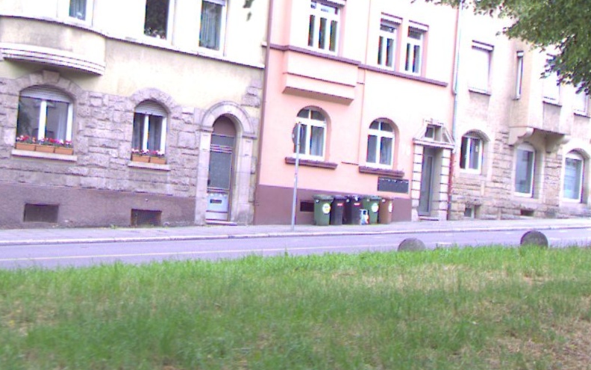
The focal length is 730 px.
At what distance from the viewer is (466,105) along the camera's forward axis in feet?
96.0

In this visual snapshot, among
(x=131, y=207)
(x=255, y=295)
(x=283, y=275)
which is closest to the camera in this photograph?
(x=255, y=295)

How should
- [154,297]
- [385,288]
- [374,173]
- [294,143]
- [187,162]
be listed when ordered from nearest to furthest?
[154,297] → [385,288] → [187,162] → [294,143] → [374,173]

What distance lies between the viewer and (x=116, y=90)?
19410 millimetres

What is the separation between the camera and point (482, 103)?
97.7 ft

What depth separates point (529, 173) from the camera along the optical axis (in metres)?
32.3

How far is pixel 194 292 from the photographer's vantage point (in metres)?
6.72

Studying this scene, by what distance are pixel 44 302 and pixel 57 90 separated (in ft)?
44.0

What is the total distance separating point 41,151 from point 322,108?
986 centimetres

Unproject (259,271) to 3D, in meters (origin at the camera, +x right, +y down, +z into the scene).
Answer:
(-0.42, 0.92, 8.17)

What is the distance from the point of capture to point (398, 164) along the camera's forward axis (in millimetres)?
26840

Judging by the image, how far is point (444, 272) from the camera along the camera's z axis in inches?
378

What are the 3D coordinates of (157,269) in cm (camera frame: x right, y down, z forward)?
(-154, 91, 804)

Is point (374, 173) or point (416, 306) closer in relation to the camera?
point (416, 306)

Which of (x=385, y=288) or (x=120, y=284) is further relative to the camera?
(x=385, y=288)

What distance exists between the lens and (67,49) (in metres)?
18.0

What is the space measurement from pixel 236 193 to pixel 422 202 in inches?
345

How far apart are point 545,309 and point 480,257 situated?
153 inches

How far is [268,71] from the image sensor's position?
22.9 meters

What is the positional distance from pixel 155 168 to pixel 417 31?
472 inches

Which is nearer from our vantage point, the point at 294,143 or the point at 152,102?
the point at 152,102

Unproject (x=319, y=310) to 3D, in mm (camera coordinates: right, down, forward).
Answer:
(177, 997, 6203)

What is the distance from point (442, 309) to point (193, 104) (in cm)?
1513
